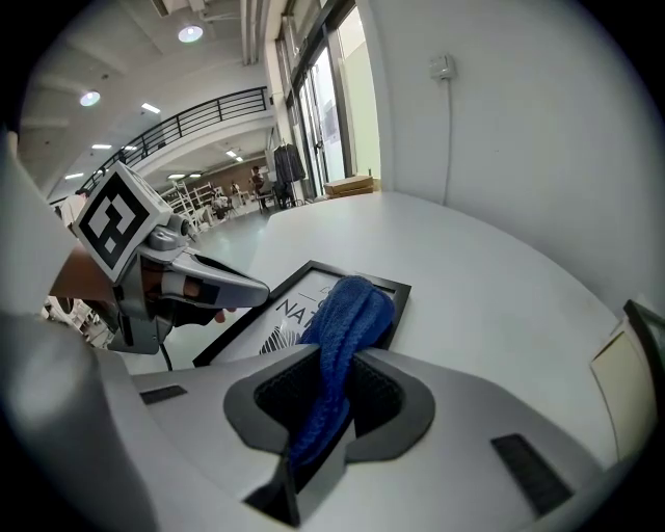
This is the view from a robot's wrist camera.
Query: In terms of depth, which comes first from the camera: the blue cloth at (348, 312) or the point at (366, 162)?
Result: the blue cloth at (348, 312)
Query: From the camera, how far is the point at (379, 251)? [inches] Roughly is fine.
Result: approx. 10 inches
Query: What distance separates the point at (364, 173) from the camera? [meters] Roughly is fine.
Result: approx. 1.44 meters
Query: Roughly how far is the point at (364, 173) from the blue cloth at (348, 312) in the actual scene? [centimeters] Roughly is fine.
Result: approx. 169 centimeters
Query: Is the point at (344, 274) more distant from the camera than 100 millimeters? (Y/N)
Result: Y
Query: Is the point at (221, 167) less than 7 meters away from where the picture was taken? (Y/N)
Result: Y
